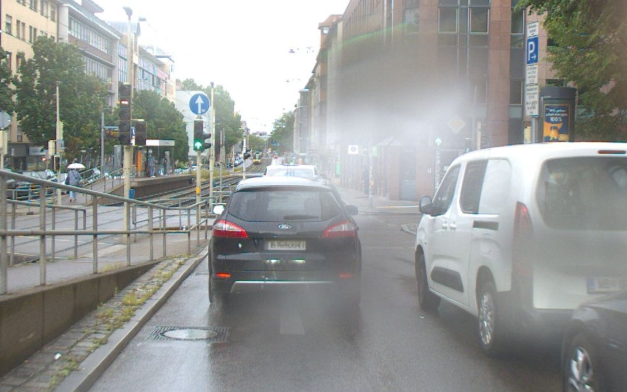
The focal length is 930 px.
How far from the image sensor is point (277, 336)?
9.96m

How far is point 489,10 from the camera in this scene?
1793 inches

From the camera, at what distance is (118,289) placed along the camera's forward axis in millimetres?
10936

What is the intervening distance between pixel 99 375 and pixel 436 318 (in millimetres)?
4367

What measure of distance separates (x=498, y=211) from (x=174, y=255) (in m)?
9.41

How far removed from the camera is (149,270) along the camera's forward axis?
13521mm

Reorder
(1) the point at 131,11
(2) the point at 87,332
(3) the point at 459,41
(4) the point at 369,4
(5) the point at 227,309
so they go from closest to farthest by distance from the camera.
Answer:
(2) the point at 87,332 → (5) the point at 227,309 → (1) the point at 131,11 → (3) the point at 459,41 → (4) the point at 369,4

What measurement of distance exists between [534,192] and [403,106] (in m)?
39.5

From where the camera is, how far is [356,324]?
9.92 m

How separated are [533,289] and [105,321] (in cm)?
405

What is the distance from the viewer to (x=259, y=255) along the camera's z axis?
991 cm

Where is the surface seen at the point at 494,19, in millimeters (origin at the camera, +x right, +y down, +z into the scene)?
(8850, -8244, 45528)

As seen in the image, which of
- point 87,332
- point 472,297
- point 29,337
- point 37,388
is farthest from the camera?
point 472,297

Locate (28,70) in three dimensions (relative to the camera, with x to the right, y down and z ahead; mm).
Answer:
(-21772, -9125, 70451)

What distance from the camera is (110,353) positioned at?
25.0 ft

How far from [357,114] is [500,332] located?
60328 millimetres

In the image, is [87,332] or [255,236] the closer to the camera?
[87,332]

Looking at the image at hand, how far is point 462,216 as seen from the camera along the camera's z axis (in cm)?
935

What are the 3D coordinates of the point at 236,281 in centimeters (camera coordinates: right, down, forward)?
(-83, 87, 999)

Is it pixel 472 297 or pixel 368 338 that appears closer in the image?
pixel 472 297

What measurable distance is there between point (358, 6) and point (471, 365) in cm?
6189

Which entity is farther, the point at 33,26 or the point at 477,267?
the point at 33,26

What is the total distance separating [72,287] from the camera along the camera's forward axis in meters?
8.52
